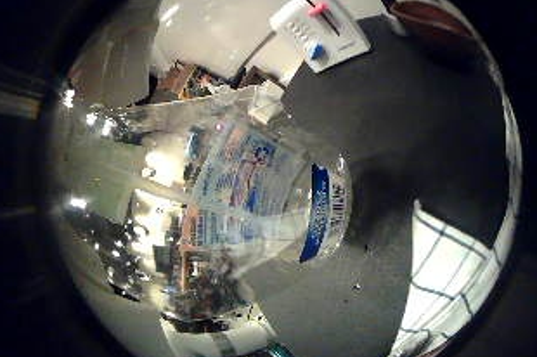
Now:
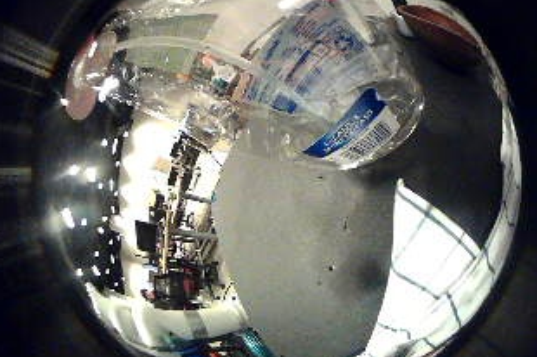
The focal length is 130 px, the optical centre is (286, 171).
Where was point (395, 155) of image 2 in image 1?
[410, 173]
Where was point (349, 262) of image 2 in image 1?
[372, 281]
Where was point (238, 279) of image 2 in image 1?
[264, 302]
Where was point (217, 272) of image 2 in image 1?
[238, 290]
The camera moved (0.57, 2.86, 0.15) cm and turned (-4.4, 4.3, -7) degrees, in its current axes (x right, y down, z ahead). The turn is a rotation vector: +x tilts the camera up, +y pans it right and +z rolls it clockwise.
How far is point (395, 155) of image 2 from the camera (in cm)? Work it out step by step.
In image 1: (410, 173)
Lens distortion: too large to triangulate
Estimated depth ~ 11.8 cm
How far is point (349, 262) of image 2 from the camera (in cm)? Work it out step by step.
In image 1: (372, 281)
Lens distortion: too large to triangulate
Estimated depth ~ 11.4 cm
